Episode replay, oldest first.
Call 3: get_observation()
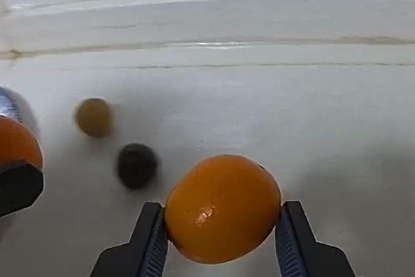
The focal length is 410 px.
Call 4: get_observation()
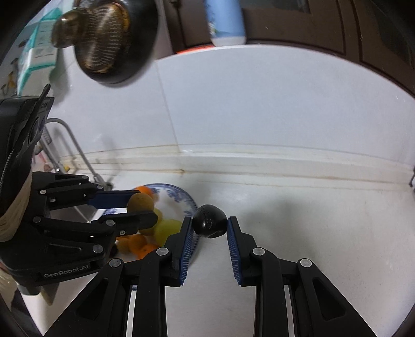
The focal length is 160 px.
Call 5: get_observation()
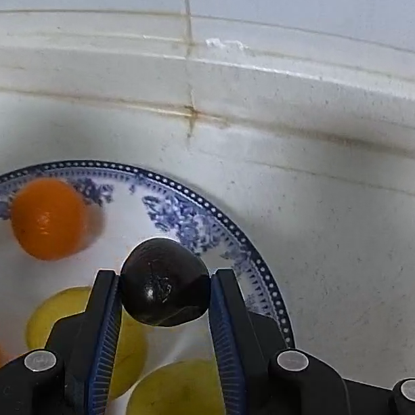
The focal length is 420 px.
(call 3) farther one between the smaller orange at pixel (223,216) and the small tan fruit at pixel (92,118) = The small tan fruit
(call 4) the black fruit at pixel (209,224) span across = 25 millimeters
